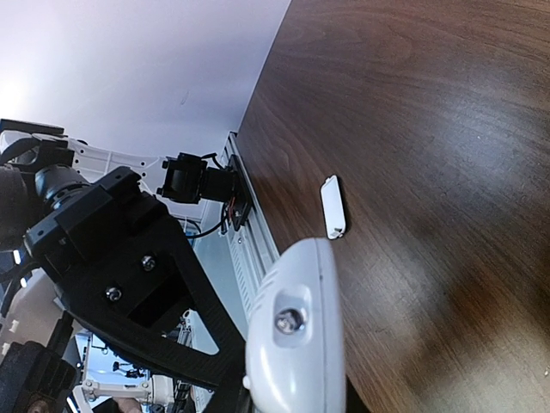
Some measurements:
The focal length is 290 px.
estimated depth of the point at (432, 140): 0.18 meters.
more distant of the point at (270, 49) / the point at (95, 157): The point at (270, 49).
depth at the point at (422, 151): 0.19 meters.
